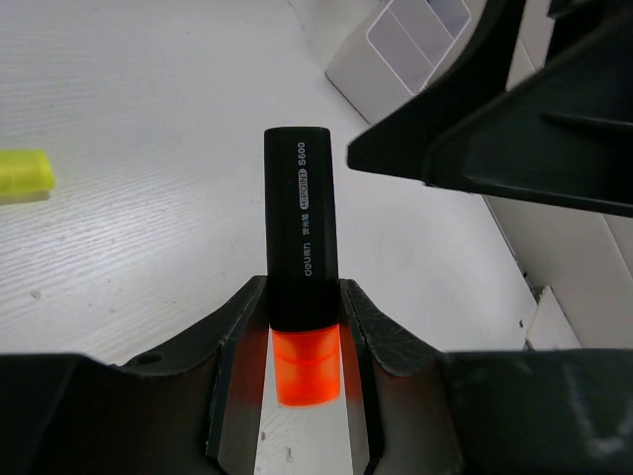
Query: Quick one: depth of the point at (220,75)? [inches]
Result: I'd say 14.2 inches.
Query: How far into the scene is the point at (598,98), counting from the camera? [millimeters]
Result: About 103 millimeters from the camera.
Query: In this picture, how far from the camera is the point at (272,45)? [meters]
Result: The point at (272,45) sits about 0.429 meters away.
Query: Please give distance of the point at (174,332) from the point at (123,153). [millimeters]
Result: 133 millimeters
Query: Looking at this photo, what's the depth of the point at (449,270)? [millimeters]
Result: Roughly 527 millimeters.
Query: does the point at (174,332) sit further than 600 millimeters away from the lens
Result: no
